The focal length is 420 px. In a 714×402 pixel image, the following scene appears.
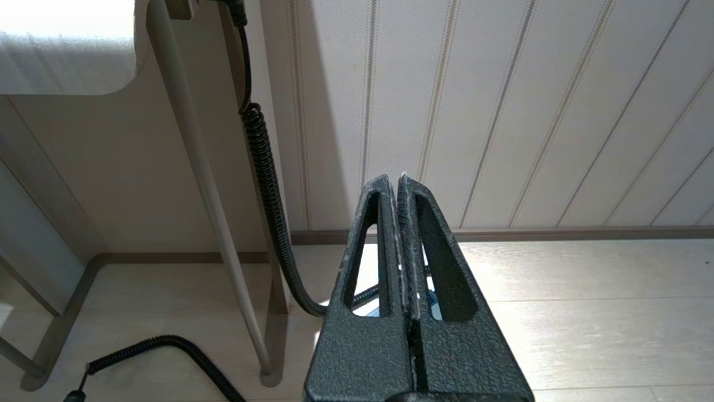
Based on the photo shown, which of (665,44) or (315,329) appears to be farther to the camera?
(315,329)

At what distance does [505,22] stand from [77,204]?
1.00 m

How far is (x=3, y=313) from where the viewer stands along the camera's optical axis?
40.82 inches

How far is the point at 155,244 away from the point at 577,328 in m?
1.11

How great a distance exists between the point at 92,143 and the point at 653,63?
3.585ft

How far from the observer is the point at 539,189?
3.501ft

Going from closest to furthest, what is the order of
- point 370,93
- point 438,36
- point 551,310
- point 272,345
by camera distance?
point 438,36
point 370,93
point 272,345
point 551,310

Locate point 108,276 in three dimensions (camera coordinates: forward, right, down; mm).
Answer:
(1087, -646, 197)

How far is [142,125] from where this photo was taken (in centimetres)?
80.3

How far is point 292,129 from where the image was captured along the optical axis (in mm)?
869

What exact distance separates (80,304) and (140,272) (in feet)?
0.49

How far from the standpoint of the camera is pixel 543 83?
2.630 feet

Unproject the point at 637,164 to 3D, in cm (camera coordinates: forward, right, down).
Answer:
(100.2, 67.5, -8.8)

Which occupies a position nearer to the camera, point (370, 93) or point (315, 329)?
point (370, 93)

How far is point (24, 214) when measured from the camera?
3.084 ft

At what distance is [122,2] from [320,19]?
0.44 metres

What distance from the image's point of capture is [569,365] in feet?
3.20

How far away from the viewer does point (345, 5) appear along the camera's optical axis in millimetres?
665

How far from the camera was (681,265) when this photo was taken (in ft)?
3.81

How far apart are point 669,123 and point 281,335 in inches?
38.45

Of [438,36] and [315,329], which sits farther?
[315,329]

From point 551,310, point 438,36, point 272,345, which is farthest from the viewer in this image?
point 551,310

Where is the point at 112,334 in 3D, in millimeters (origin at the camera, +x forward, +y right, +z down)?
(976, -574, 312)
